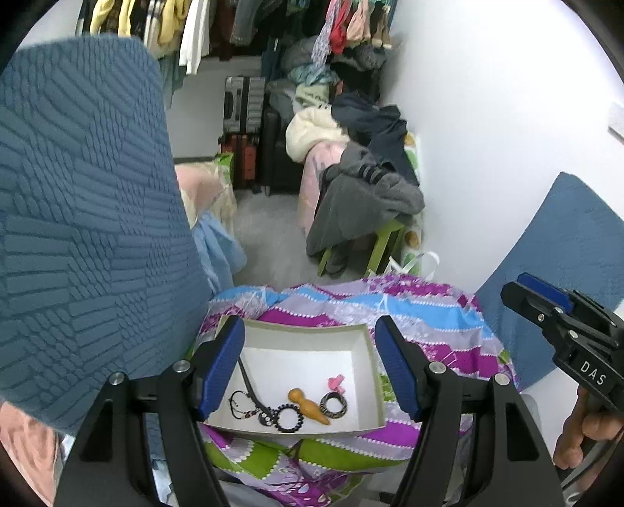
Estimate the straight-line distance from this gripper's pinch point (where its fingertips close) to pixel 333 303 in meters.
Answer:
0.41

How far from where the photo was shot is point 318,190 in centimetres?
114.3

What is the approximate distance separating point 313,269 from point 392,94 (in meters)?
1.16

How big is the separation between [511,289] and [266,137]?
1524 millimetres

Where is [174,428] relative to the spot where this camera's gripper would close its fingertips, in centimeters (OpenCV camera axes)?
(-3.7, 1.2, -8.5)

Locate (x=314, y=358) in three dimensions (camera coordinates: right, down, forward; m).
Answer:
(0.011, 0.193, 0.427)

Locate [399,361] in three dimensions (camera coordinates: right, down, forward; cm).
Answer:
(3.6, 4.1, 8.3)

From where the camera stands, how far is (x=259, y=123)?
1.34 meters

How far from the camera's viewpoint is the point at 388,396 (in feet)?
1.24

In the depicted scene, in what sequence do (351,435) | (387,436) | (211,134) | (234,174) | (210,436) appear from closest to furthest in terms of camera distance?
(210,436) → (351,435) → (387,436) → (234,174) → (211,134)

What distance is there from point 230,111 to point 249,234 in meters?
0.80

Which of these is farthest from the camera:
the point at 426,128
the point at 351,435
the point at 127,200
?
the point at 426,128

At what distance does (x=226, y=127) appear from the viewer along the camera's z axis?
131.4cm

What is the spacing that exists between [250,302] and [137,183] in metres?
0.31

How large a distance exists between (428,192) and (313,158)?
1.875ft

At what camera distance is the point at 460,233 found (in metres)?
0.75

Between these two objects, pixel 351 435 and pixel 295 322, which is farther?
pixel 295 322

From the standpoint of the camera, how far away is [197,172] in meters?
0.47

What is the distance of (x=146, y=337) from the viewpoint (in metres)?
0.22

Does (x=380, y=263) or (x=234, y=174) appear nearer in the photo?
(x=380, y=263)

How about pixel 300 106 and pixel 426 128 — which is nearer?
pixel 426 128

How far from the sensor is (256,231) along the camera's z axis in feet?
4.46

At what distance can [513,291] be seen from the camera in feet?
0.39

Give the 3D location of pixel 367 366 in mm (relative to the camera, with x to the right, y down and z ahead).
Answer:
(95, 177, 353)

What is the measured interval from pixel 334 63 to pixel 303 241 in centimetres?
114.9

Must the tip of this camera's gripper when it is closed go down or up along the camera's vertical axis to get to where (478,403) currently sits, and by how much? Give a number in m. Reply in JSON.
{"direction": "down", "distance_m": 0.018}

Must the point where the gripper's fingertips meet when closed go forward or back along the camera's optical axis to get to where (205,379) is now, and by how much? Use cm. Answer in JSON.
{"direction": "back", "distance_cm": 6.3}
